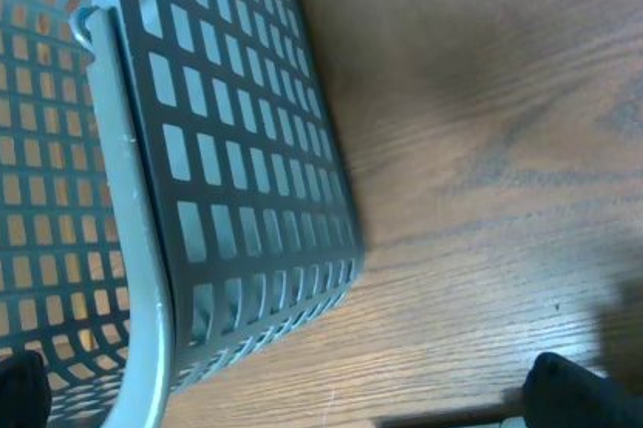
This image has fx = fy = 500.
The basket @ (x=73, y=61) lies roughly 442 mm from the fingertips.
